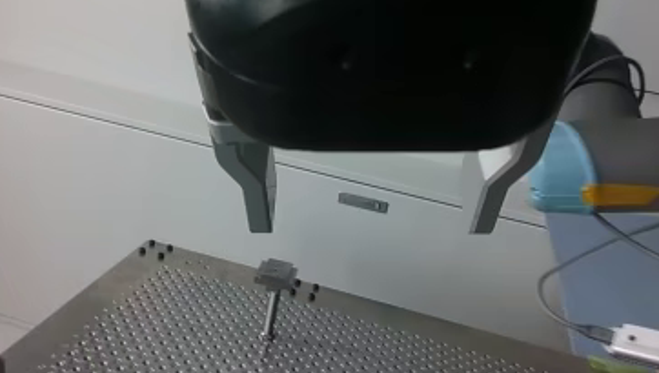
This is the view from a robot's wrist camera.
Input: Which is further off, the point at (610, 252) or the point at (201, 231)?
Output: The point at (201, 231).
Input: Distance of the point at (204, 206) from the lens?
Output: 1.36 m.
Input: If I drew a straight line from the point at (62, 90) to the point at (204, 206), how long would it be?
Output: 0.51 m.
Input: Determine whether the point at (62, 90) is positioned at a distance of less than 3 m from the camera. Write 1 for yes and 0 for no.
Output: 1
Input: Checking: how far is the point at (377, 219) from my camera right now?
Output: 1.28 m.
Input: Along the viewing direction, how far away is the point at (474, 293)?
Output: 1.29 m.
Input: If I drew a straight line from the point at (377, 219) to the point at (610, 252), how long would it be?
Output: 0.48 m.
